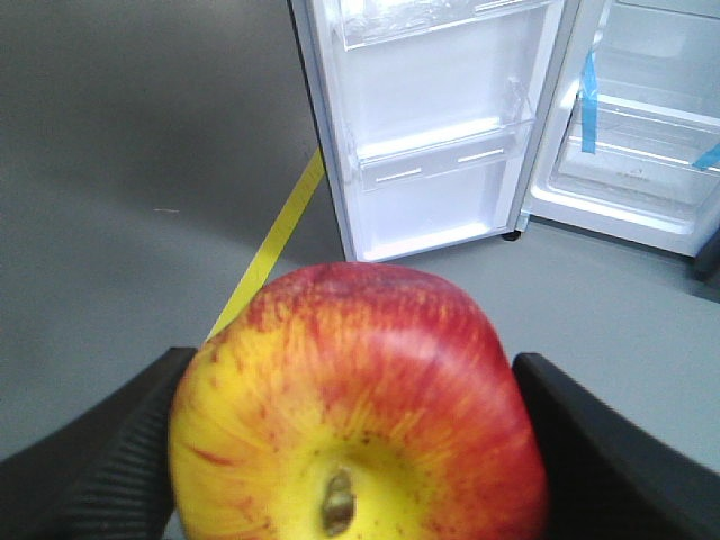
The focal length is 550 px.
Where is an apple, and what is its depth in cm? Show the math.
Pixel: (353, 410)
Edges: (173, 401), (522, 401)
Size in the image = 522 - 173 = 349 px
True size ≈ 6.2 cm
Depth = focal length * true size / size in the image = 550 * 6.2 / 349 = 9.8 cm
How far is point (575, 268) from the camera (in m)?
1.239
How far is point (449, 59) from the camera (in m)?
0.788
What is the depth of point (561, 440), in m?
0.091
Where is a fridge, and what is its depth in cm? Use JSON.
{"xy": [476, 117], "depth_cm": 90.3}
